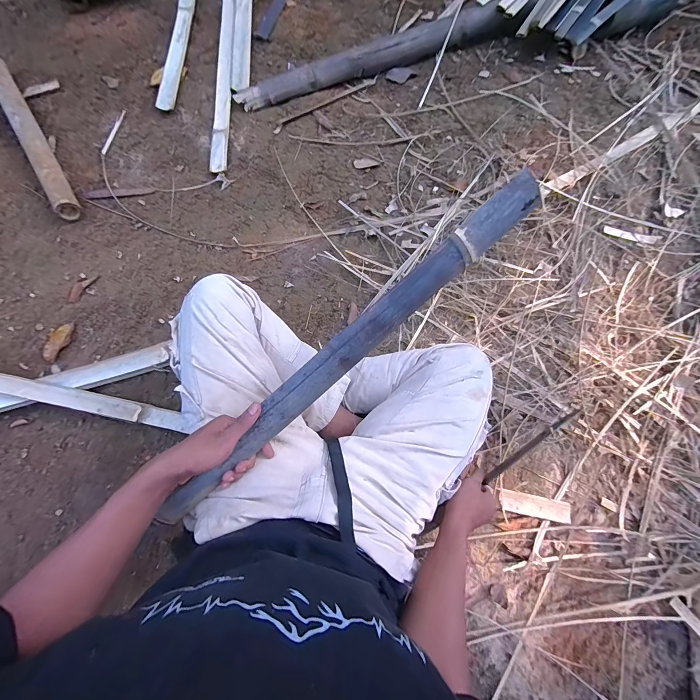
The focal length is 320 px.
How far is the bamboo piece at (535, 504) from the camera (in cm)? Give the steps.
Edges: (499, 499), (570, 515)
Actual size ~ 15.7 cm
Apparent size = sqrt((570 - 499)**2 + (515 - 499)**2) = 73 px
Distance from the camera = focal length * actual size / apparent size = 320 * 15.7 / 73 = 68.8 cm
